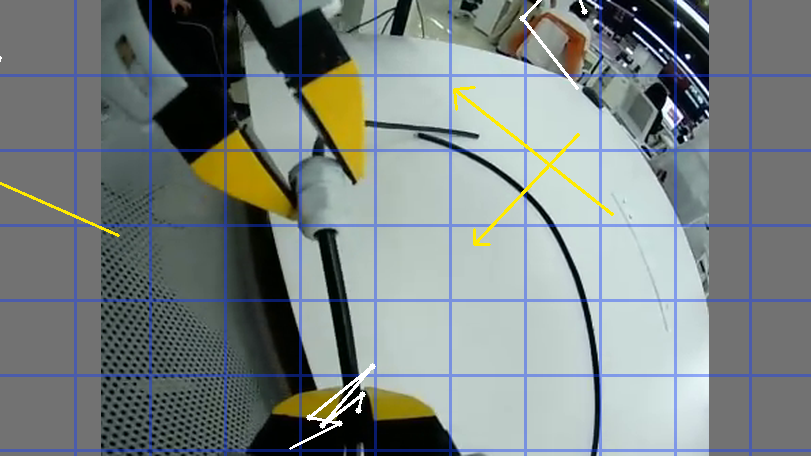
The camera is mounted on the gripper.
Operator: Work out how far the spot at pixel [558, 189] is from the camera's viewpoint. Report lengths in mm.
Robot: 372
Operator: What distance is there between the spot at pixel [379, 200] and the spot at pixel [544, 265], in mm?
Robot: 187
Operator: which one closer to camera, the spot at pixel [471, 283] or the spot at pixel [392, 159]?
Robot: spot at pixel [471, 283]
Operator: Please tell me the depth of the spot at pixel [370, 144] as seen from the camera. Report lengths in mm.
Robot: 295
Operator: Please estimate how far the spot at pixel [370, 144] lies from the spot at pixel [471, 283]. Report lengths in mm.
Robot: 173
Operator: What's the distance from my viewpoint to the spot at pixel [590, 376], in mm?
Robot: 236
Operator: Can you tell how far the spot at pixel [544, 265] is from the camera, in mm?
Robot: 285
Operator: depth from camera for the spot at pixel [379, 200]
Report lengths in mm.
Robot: 259
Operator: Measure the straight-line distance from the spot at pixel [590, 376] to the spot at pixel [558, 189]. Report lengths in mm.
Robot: 252
